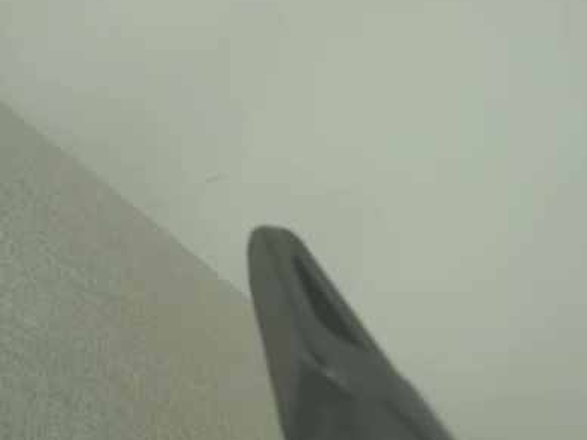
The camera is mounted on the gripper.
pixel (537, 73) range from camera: 28 inches
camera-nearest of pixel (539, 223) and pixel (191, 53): pixel (191, 53)
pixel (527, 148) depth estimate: 30 inches
